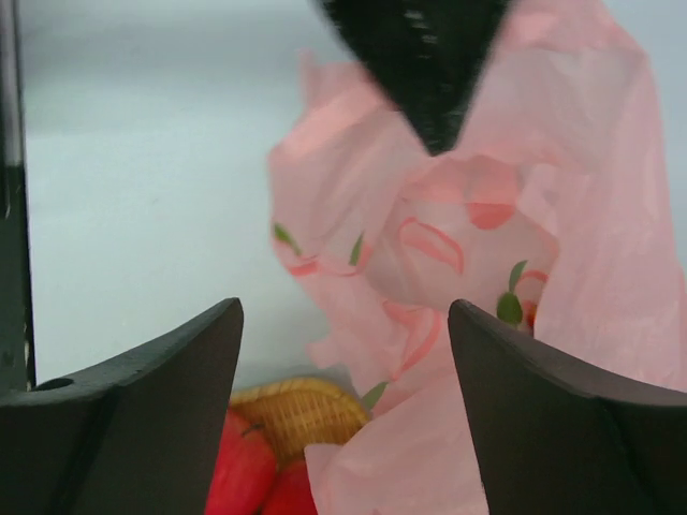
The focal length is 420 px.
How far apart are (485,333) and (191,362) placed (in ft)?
0.23

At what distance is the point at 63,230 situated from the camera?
1.085 feet

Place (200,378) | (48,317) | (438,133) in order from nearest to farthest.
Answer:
(200,378)
(438,133)
(48,317)

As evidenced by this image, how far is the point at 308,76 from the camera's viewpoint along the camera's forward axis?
38.5 cm

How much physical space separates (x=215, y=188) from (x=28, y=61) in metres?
0.18

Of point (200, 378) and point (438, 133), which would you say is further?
point (438, 133)

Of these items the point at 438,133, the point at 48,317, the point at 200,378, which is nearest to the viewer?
the point at 200,378

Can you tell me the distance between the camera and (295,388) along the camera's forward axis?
1.052 feet

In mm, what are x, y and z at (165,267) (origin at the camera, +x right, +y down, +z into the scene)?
(-147, 11, 338)

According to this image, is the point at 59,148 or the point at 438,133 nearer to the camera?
the point at 438,133

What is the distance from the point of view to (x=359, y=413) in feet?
1.06

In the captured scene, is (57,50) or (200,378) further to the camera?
(57,50)

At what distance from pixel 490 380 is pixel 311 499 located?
0.21 m

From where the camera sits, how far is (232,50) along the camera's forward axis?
377mm

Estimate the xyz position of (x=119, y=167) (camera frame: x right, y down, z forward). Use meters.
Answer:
(-0.189, -0.071, 0.345)

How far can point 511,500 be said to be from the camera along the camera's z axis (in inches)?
3.53

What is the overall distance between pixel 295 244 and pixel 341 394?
0.416 feet

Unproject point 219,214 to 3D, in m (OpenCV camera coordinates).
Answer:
(-0.108, -0.033, 0.352)

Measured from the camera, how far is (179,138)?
35.7cm

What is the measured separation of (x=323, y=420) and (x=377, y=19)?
281 millimetres

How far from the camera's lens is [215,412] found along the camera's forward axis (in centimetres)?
11.0

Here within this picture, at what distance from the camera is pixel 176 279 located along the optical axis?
338mm
